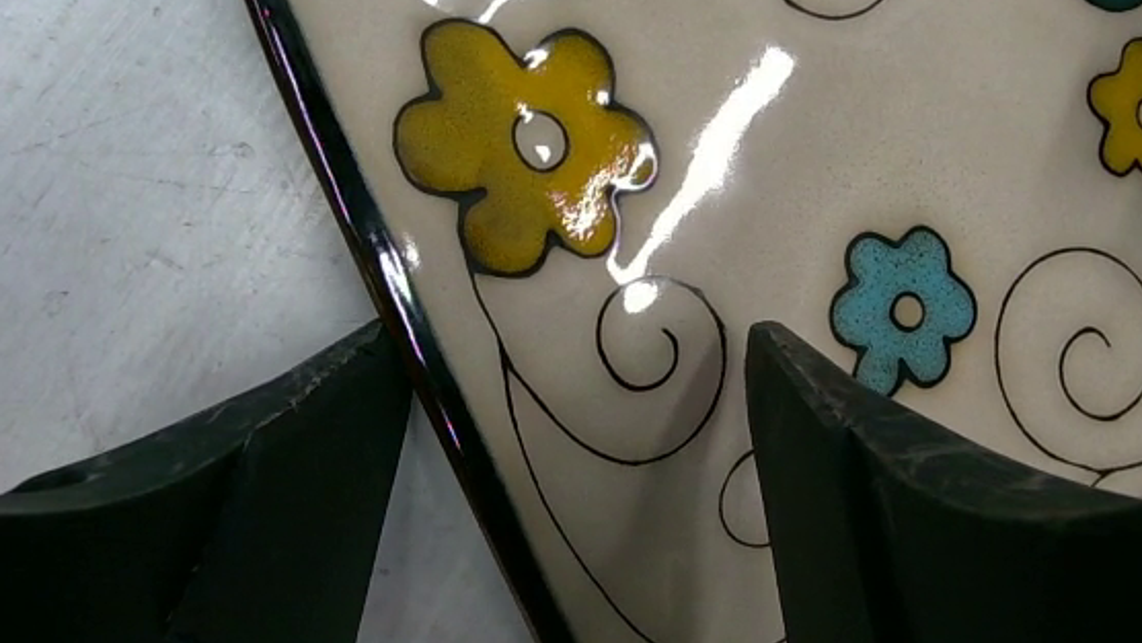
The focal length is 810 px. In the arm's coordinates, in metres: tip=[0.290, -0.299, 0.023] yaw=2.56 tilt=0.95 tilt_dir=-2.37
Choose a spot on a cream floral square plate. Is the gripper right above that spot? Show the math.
Cream floral square plate: at (873, 50)
Where the gripper would land: (574, 338)
Error right in the image ≈ 0.065 m
Error up in the image ≈ 0.059 m
Image right, in the arm's axes = (cos(yaw), sin(yaw)) = (cos(2.56), sin(2.56)) = (-0.836, 0.549)
Image up, in the arm's axes = (-sin(yaw), cos(yaw)) = (-0.549, -0.836)
Move = error right × image right + error up × image up = 0.065 × (-0.836, 0.549) + 0.059 × (-0.549, -0.836) = (-0.087, -0.014) m
Goal = tip + move = (0.290, -0.299) + (-0.087, -0.014) = (0.203, -0.313) m
Distance to move = √((-0.087)² + (-0.014)²) = 0.088 m
Lined up (within 0.02 m)? 0.088 ≥ 0.02, so no
